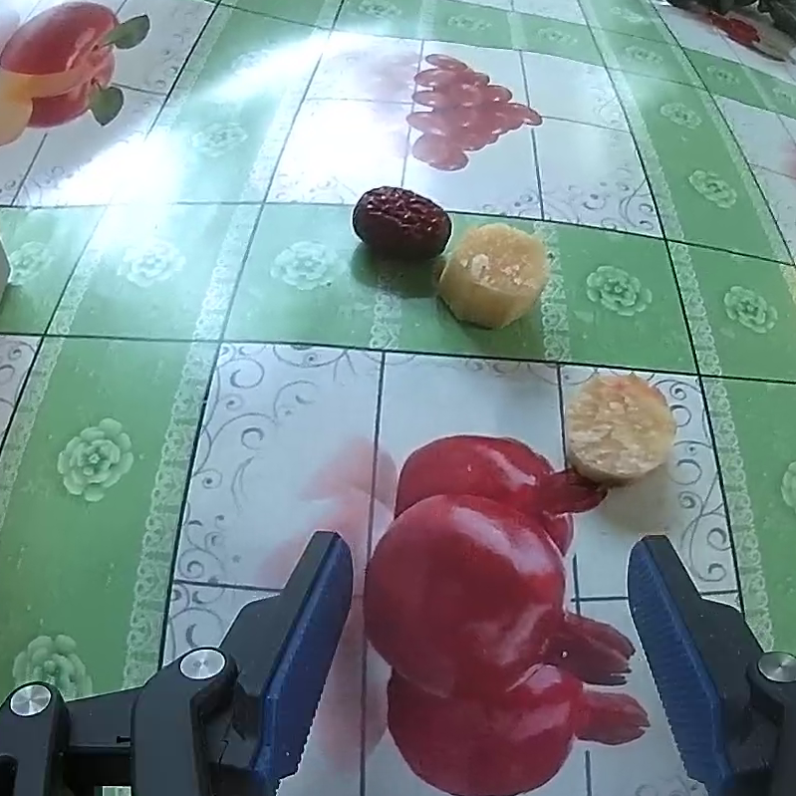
With x growing to the right, is centre_x minus the glossy plastic cloth at (694, 230)'s x greater than zero?
No
Would taping a card over the left half of the image leave the glossy plastic cloth at (694, 230) mostly uncovered?
Yes
